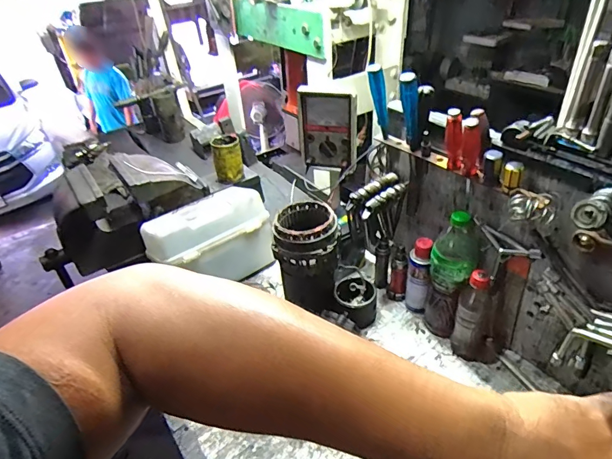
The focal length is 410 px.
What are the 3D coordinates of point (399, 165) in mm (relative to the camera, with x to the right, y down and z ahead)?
(189, -128, 830)

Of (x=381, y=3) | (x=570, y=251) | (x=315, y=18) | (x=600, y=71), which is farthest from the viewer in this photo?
(x=381, y=3)

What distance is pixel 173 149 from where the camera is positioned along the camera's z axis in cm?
169.8

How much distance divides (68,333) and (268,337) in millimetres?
111

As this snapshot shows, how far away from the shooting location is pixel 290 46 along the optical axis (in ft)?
4.398

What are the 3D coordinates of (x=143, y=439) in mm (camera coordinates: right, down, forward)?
(-597, 774, 1524)

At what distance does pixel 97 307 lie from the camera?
247 mm

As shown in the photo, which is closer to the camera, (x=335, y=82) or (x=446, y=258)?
(x=446, y=258)

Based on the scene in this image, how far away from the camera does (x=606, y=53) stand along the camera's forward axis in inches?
18.36

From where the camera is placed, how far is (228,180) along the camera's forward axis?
1.143 m

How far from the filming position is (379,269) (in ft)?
3.057

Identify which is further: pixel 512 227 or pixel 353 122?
pixel 353 122

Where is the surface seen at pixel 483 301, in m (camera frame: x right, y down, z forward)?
(0.303, 0.123, 0.707)

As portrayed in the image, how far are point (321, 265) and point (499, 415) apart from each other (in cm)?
55.7

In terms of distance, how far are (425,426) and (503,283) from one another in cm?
56.7

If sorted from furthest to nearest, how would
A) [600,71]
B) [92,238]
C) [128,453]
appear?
[128,453]
[92,238]
[600,71]

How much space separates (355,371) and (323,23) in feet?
3.642

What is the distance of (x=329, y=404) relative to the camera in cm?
23.8

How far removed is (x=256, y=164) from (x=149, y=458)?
3.680 ft

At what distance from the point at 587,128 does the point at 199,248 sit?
71.9cm

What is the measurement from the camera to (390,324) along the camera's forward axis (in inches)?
34.10

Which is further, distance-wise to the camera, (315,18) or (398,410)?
(315,18)

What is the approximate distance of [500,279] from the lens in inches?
28.49
